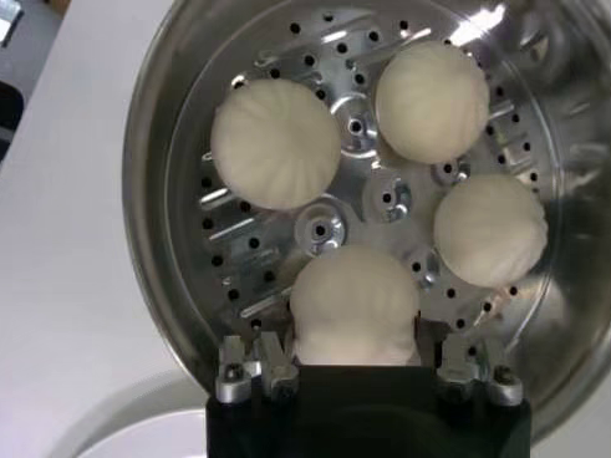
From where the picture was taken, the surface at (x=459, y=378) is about 14 centimetres away.
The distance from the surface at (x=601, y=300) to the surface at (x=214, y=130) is 25 centimetres.
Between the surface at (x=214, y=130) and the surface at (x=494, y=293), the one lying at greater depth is the surface at (x=494, y=293).
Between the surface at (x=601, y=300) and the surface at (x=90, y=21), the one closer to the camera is the surface at (x=601, y=300).
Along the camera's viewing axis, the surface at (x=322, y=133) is 24 centimetres out.
